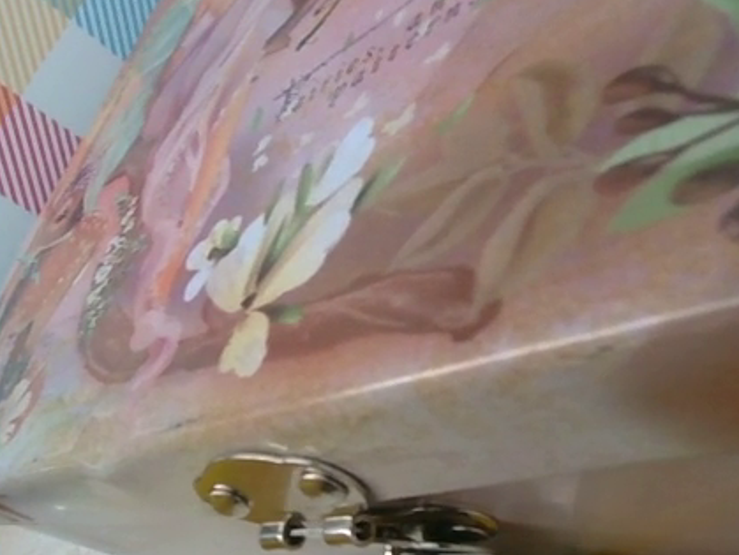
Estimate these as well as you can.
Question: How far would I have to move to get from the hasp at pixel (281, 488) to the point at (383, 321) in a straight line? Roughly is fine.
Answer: Between the hasp at pixel (281, 488) and the point at (383, 321), the distance is 3 cm.

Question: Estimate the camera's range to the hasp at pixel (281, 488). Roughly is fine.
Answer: The distance between the camera and the hasp at pixel (281, 488) comes out to 7 cm.

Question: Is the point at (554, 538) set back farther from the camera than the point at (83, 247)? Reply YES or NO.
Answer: NO

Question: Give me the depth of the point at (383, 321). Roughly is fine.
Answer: Seen from the camera, the point at (383, 321) lies at a depth of 6 cm.

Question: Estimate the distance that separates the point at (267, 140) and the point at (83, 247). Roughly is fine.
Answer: The 3D distance between the point at (267, 140) and the point at (83, 247) comes to 6 cm.

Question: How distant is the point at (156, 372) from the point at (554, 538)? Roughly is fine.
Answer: The straight-line distance between the point at (554, 538) and the point at (156, 372) is 5 cm.

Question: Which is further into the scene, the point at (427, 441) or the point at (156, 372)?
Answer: Between the point at (427, 441) and the point at (156, 372), the greater distance from the camera belongs to the point at (156, 372).

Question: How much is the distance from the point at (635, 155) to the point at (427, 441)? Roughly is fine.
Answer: The segment joining the point at (635, 155) and the point at (427, 441) has a length of 3 cm.

